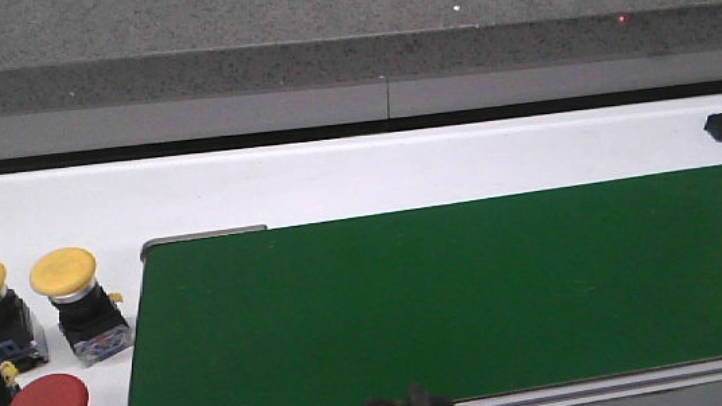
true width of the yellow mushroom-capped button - 3.8 cm.
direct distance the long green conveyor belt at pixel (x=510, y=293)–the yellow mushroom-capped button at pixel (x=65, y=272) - 26.6 cm.
